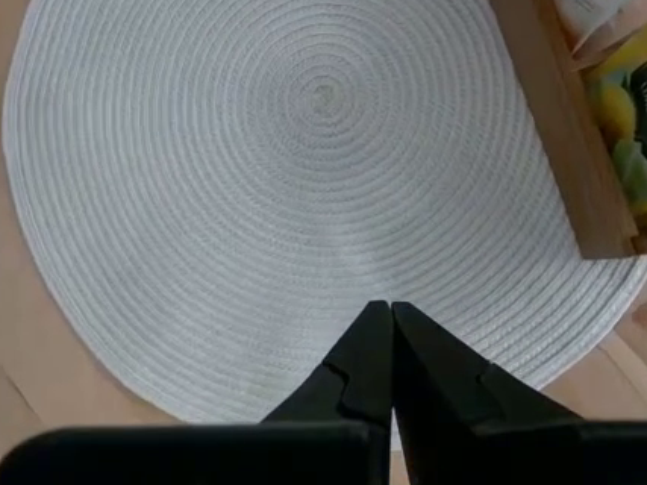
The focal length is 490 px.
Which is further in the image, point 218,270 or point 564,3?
point 218,270

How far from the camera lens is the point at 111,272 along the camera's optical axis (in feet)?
0.895

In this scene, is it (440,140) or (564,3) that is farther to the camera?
(440,140)

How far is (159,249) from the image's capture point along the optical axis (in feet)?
0.883

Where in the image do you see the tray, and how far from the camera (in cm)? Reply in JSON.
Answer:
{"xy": [561, 131], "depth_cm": 21.9}

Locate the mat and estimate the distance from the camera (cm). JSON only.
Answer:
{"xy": [297, 161], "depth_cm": 26.2}

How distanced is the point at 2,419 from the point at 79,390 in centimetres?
4.8

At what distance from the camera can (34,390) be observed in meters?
0.276

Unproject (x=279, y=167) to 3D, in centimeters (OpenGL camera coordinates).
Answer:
(-2.3, 4.0, -26.3)

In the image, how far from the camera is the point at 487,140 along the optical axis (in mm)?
250

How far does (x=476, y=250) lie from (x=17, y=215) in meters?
0.255

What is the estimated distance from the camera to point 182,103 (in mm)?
272

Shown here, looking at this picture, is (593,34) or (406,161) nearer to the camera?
(593,34)

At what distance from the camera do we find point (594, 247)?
223mm

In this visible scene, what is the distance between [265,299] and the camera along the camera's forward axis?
26.0cm

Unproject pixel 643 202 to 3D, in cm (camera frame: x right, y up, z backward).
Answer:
(12.7, 1.6, -18.6)

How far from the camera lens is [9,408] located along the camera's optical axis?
0.278 metres

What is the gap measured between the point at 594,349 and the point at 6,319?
0.316m

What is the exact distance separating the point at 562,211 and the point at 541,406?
0.687 feet
